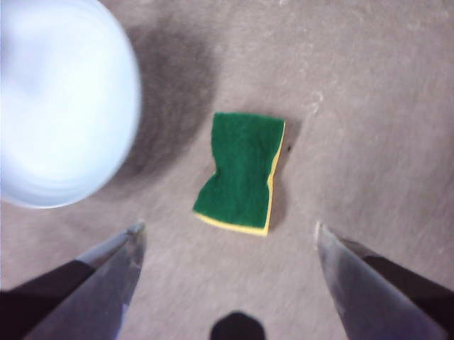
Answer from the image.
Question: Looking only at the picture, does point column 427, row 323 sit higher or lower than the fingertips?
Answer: lower

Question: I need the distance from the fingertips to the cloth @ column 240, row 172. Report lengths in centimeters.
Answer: 14.1 cm

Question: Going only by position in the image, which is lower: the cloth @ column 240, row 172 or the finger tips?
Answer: the finger tips

